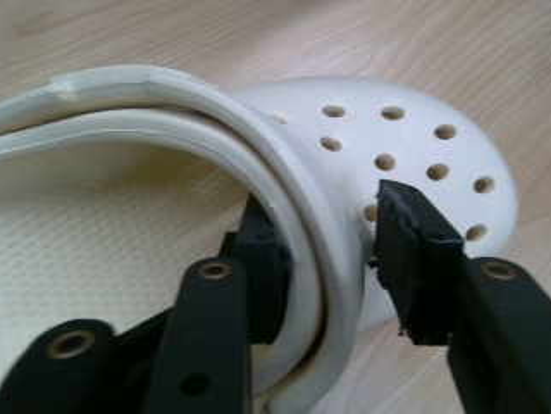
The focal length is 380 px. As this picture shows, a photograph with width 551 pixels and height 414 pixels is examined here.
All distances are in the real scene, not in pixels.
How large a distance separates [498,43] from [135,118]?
0.812 feet

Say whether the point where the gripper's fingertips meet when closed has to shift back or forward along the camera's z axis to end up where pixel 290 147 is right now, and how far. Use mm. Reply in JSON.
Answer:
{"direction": "back", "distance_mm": 25}

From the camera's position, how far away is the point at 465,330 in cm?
6.9

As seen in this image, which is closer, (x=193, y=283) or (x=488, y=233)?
(x=193, y=283)

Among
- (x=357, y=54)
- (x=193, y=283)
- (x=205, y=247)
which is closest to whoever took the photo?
(x=193, y=283)

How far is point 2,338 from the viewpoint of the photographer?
130mm

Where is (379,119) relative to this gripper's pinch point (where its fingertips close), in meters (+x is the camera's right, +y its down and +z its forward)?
(0.019, -0.036, 0.009)

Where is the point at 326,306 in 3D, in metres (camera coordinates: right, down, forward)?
(0.012, 0.024, 0.090)

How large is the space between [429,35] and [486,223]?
0.157 meters

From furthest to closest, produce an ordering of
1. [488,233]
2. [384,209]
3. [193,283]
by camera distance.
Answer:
[488,233] → [384,209] → [193,283]

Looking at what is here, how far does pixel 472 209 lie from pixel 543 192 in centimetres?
14.9

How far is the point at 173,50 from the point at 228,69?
0.089 ft

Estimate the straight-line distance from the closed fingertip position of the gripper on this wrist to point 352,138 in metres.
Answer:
0.030

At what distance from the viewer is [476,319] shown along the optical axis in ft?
0.208

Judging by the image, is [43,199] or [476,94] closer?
[43,199]

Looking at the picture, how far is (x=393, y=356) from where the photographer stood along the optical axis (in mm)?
178

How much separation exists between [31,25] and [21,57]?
0.65 inches

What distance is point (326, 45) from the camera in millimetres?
204

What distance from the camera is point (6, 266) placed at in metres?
0.136

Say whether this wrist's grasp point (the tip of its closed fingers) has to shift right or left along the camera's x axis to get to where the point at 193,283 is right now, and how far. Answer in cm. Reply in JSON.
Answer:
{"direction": "left", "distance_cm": 3.1}

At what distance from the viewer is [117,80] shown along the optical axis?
9.2 centimetres

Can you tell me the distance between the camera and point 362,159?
0.114 meters

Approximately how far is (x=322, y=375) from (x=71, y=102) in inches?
3.64

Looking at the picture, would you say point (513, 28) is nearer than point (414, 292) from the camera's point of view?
No

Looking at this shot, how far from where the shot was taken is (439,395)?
0.180m

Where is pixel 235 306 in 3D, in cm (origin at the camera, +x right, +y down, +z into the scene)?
(-0.7, 1.7, 6.4)

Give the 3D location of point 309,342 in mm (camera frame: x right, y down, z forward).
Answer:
(8, 33, 90)
